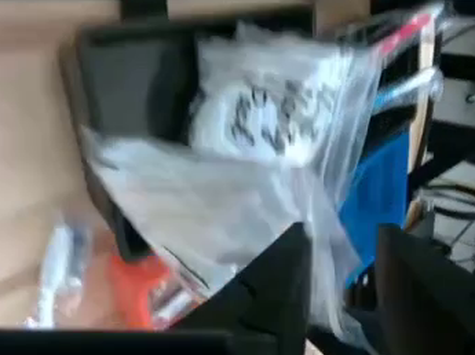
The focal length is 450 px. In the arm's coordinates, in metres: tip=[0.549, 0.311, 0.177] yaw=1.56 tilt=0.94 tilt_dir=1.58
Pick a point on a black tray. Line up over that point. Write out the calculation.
Black tray: pixel (124, 68)
Where the gripper would land: (14, 126)
Offset right in the picture ≈ 0.059 m
Offset up in the picture ≈ 0.021 m
Picture right, in the arm's axes = (cos(yaw), sin(yaw)) = (cos(1.56), sin(1.56)) = (0.011, 1.000)
Picture up, in the arm's axes = (-sin(yaw), cos(yaw)) = (-1.000, 0.011)
Move = offset right · picture right + offset up · picture up = 0.059 · (0.011, 1.000) + 0.021 · (-1.000, 0.011) = (-0.020, 0.059) m
New position = tip + move = (0.549, 0.311) + (-0.020, 0.059) = (0.529, 0.370) m
Distance to move = √((-0.020)² + 0.059²) = 0.062 m
Lined up before moving (within 0.02 m)? 0.062 ≥ 0.02, so no
